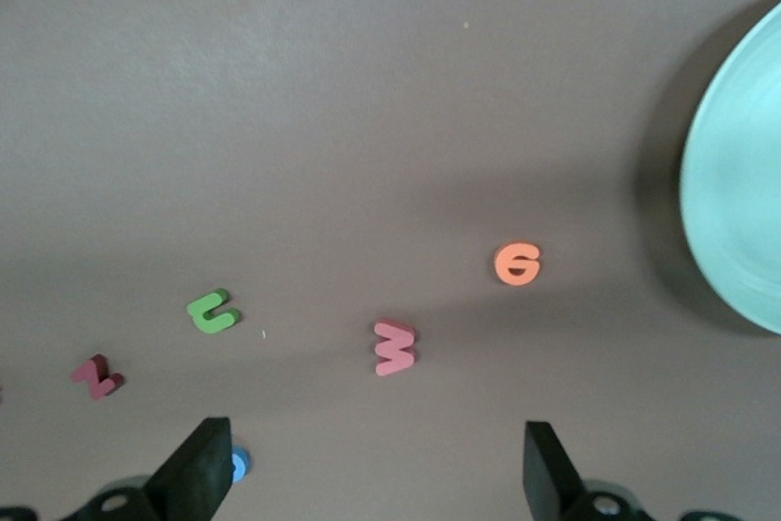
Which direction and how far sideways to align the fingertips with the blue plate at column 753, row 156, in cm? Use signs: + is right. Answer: 19.8
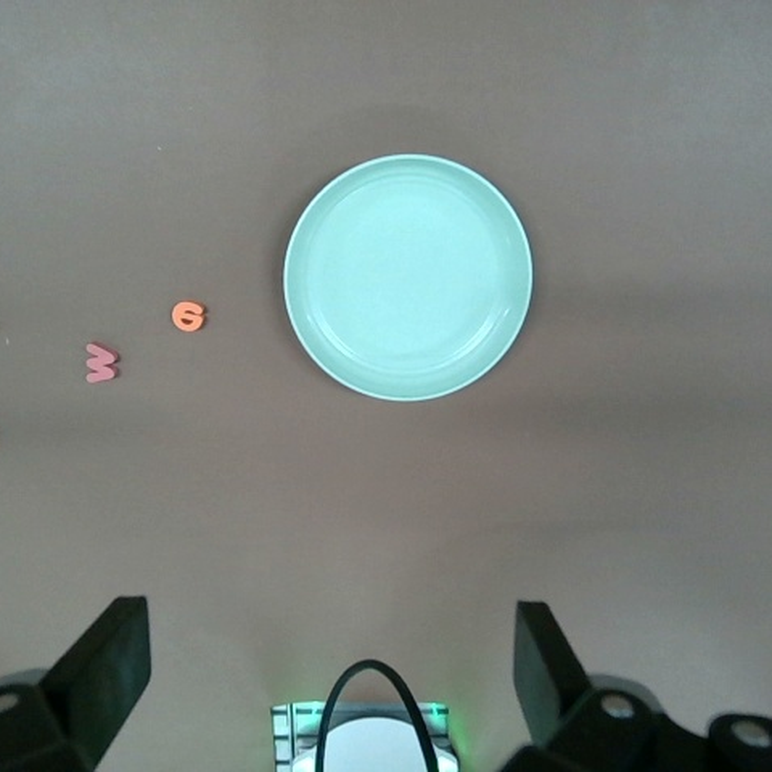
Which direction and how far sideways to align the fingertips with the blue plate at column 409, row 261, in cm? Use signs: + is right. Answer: 3.9
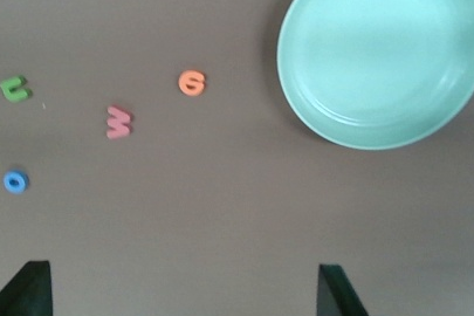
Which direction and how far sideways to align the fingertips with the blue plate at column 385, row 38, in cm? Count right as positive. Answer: 17.8
